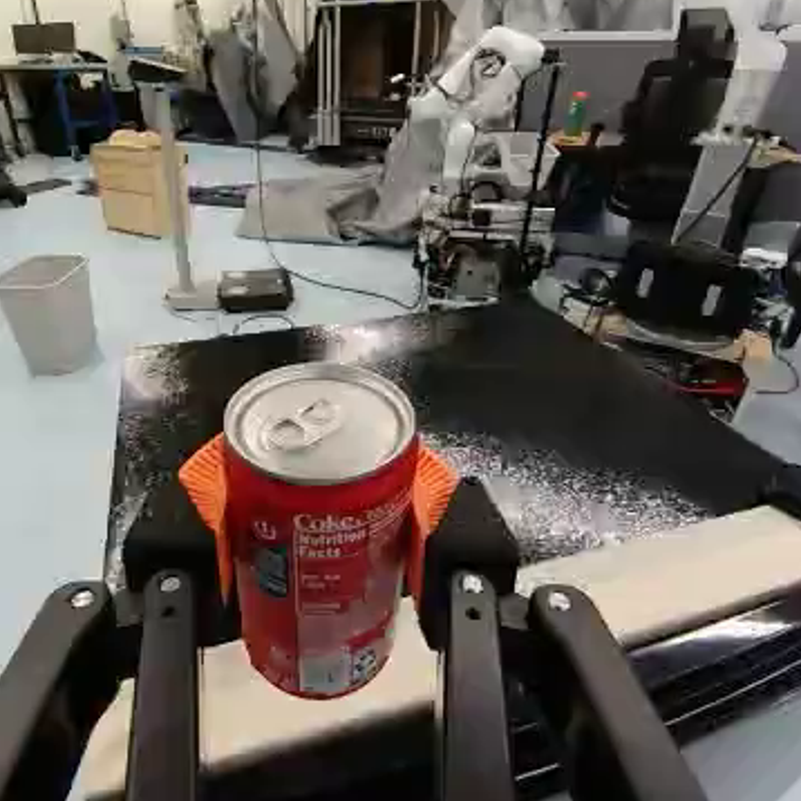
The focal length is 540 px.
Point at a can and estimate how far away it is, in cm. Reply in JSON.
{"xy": [321, 437], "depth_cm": 14.4}
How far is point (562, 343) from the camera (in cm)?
54.2
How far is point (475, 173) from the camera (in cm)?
246.1
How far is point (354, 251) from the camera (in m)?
3.317
